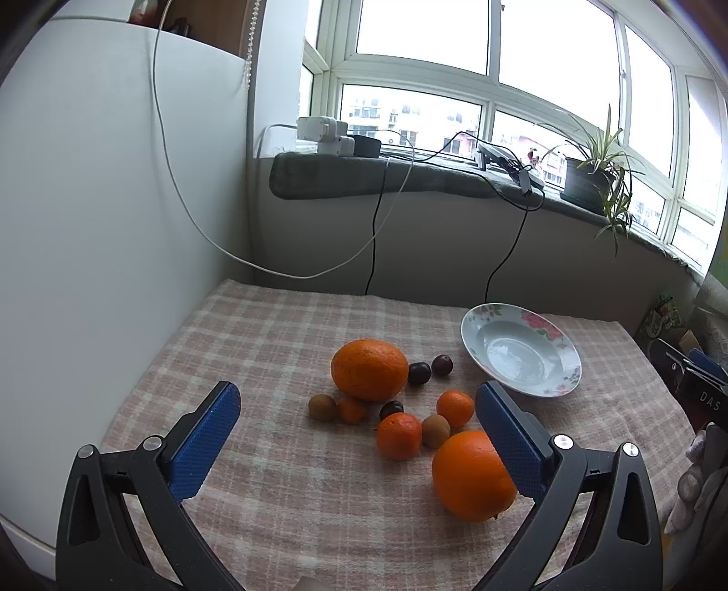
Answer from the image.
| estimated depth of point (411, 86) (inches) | 35.9 |
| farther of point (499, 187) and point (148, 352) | point (499, 187) |
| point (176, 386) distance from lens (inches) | 9.7 |
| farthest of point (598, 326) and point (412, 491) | point (598, 326) |
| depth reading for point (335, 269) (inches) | 21.3 |
